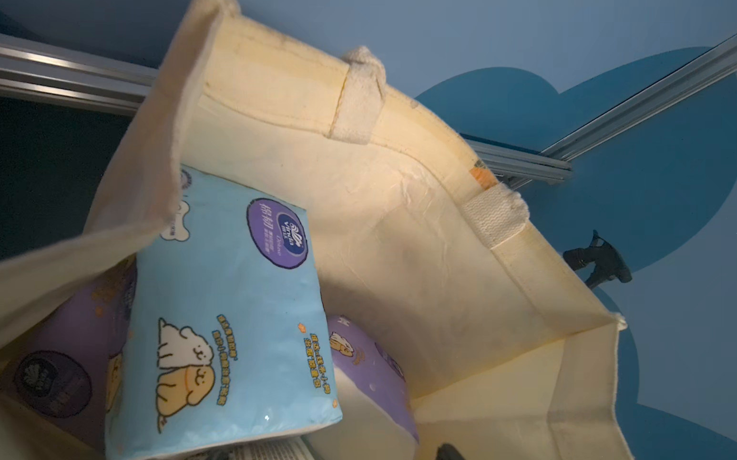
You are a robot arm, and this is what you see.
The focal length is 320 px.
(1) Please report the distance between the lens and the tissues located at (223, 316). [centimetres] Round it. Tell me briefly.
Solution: The camera is separated from the tissues located at (223, 316) by 14 centimetres.
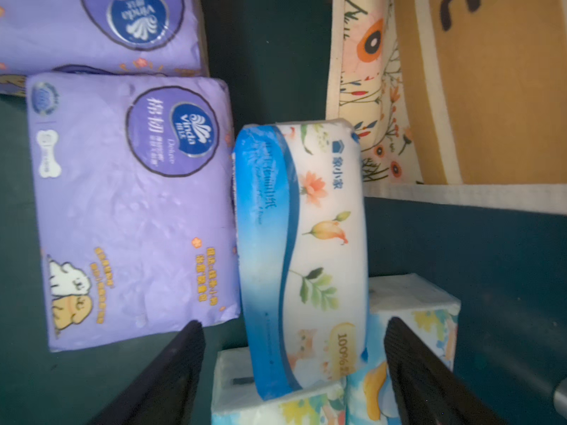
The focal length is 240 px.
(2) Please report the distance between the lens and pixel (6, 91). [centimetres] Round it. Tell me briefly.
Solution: The camera is separated from pixel (6, 91) by 14 centimetres.
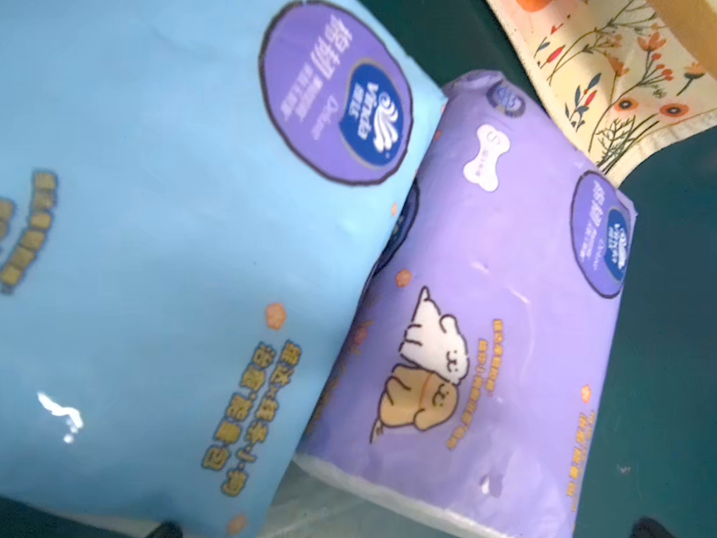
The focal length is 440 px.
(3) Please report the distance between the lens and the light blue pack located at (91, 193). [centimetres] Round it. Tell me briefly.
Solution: The camera is separated from the light blue pack located at (91, 193) by 9 centimetres.
